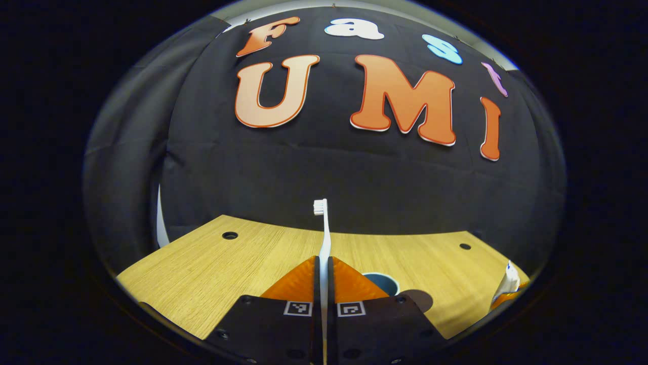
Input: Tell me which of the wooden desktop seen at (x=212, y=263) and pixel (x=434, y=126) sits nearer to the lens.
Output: wooden desktop seen at (x=212, y=263)
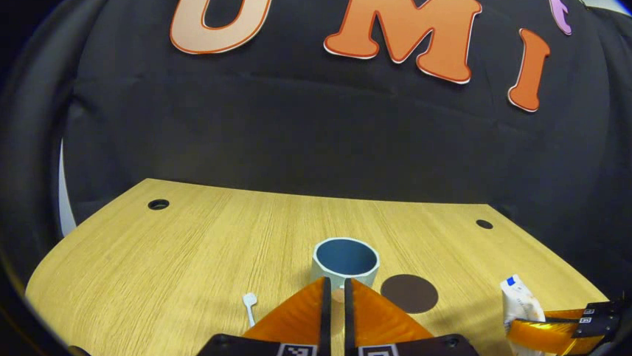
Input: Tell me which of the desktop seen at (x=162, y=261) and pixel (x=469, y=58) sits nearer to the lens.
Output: desktop seen at (x=162, y=261)
